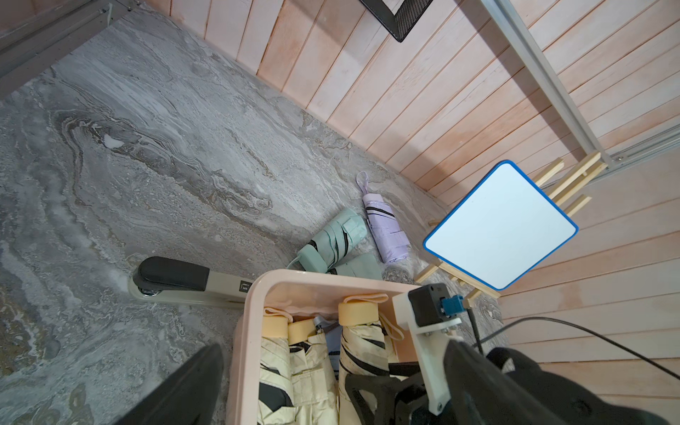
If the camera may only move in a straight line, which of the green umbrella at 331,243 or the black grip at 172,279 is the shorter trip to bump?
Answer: the black grip
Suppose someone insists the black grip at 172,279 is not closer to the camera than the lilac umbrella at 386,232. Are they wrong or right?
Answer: wrong
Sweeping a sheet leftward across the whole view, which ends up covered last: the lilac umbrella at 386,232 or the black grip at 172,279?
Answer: the black grip
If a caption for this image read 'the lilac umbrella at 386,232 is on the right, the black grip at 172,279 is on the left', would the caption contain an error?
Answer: no
